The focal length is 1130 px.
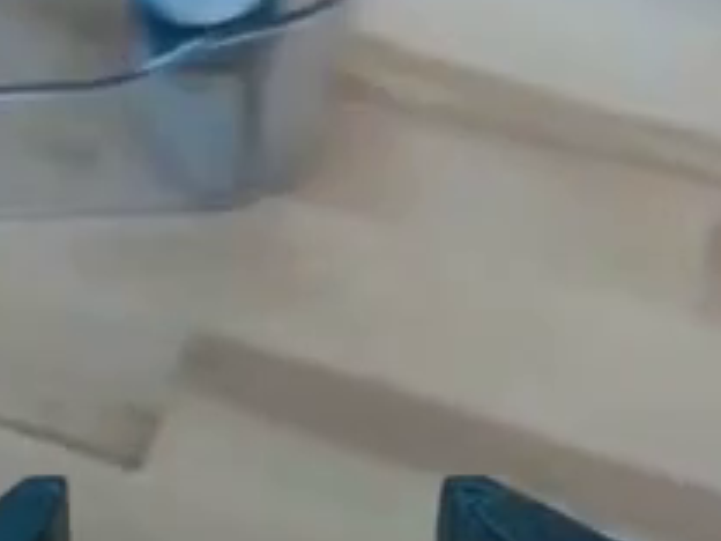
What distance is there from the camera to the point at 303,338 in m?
0.314

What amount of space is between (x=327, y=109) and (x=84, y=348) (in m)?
0.100

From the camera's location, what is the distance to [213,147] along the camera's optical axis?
0.967 ft

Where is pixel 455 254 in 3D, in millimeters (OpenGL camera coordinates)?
(25, 4, -326)

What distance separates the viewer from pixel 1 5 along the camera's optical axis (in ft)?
1.119

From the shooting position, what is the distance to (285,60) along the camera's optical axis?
273 millimetres

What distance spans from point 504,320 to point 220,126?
9.6 centimetres

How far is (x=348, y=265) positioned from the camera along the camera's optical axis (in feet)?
1.058

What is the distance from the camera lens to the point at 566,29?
35.6 cm

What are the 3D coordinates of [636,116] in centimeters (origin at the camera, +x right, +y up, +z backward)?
(7.7, 4.4, -34.7)

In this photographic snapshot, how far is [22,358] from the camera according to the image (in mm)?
303

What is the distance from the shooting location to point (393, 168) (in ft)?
1.097

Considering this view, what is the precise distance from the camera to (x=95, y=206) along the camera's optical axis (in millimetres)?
321

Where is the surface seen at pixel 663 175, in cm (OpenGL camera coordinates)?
(8.3, 2.6, -34.1)

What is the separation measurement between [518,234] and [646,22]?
0.262ft

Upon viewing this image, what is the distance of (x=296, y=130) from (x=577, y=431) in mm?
110
